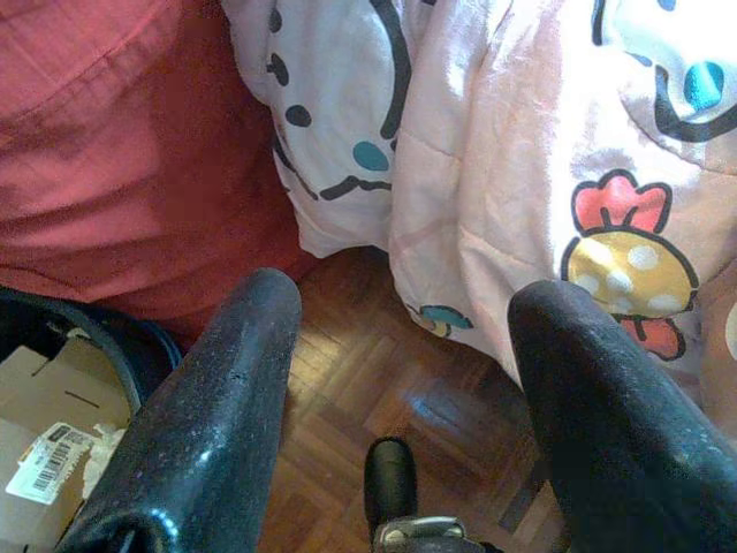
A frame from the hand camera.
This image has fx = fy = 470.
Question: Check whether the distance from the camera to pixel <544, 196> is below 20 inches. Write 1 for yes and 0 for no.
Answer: 1

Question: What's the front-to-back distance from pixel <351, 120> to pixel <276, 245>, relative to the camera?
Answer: 8.9 inches

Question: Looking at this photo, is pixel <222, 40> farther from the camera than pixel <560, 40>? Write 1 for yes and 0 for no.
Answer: 1

